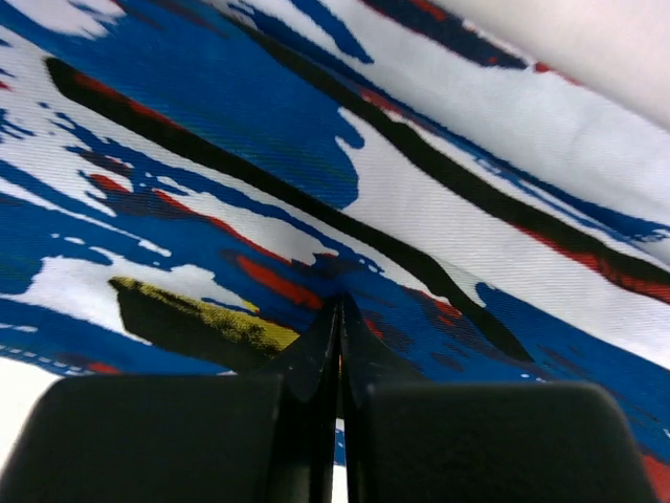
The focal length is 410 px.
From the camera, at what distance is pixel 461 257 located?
5.60 inches

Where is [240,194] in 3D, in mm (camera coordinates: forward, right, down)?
(125, -31, -18)

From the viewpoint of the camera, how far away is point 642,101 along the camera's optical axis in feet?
0.423

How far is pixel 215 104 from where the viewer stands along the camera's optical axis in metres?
0.114

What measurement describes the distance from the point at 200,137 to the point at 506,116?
0.302 feet

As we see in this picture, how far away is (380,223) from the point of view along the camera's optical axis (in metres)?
0.134

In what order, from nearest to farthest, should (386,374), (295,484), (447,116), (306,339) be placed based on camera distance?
(295,484), (386,374), (306,339), (447,116)

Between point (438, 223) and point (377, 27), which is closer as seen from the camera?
point (377, 27)

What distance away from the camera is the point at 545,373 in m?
0.166

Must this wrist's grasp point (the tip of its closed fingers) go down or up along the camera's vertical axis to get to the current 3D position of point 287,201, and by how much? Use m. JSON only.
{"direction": "up", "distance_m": 0.035}

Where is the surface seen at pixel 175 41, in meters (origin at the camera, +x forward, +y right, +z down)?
(0.107, -0.043, -0.056)

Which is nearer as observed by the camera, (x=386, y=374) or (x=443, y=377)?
(x=386, y=374)

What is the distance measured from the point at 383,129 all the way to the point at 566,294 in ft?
0.311

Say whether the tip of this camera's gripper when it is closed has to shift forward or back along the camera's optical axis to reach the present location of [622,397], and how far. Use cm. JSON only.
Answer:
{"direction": "forward", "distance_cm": 2.6}

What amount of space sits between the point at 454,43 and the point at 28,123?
0.394ft

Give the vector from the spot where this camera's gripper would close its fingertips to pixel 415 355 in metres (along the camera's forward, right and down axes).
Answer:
(0.007, 0.030, 0.021)

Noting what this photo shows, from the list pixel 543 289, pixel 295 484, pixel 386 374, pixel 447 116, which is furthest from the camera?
pixel 543 289

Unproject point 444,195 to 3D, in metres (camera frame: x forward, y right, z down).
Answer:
(0.132, 0.033, -0.019)

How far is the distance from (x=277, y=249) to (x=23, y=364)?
10.0 centimetres

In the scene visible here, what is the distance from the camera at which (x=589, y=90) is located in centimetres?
12.5

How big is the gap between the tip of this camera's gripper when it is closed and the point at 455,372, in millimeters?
56

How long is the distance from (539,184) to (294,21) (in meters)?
0.092

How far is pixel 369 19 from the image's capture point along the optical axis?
4.34 inches

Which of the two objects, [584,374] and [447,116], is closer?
[447,116]

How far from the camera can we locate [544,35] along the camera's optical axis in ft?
0.385

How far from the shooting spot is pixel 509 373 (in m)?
0.164

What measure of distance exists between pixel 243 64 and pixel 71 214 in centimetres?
6.9
